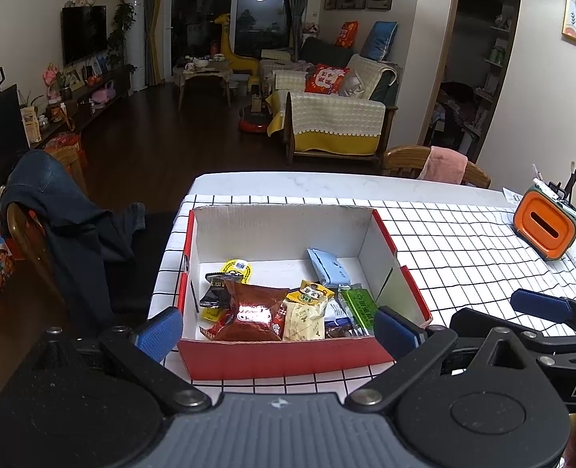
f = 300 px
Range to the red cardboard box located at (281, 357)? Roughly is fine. 29 centimetres
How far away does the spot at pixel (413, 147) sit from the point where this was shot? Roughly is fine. 89 centimetres
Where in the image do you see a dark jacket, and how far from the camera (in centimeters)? (65, 227), 63 centimetres
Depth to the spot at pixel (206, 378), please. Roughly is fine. 32 centimetres
